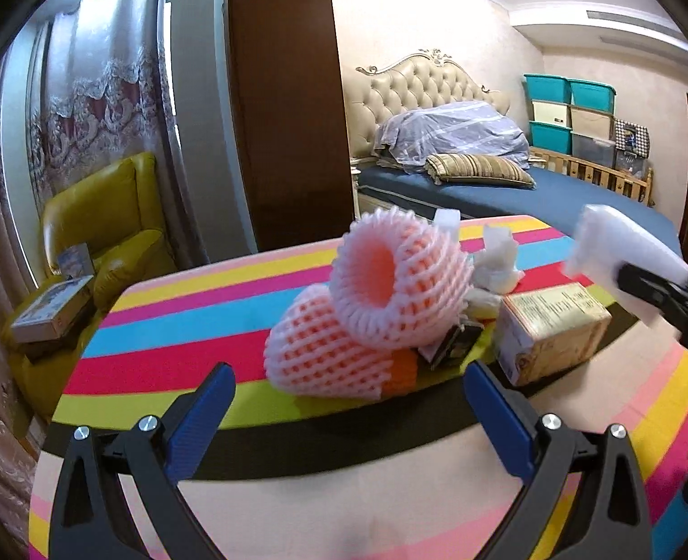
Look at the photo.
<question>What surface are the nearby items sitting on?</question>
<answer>They're on a surface covered with a multicolored striped cloth.</answer>
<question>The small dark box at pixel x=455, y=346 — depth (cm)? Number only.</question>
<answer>18</answer>
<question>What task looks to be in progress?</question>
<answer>Probably picking up or sorting tabletop items.</answer>
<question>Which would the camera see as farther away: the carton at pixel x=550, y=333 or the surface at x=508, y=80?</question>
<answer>surface at x=508, y=80</answer>
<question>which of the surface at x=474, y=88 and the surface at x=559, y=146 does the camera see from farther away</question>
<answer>surface at x=559, y=146</answer>
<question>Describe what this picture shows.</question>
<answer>A wrist-camera view of open gripper jaws facing pink foam mesh sleeves, a small carton and some white items on a striped cloth, with a bed, an armchair and storage bins behind.</answer>
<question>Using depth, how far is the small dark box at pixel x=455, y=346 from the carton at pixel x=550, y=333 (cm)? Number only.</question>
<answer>7</answer>
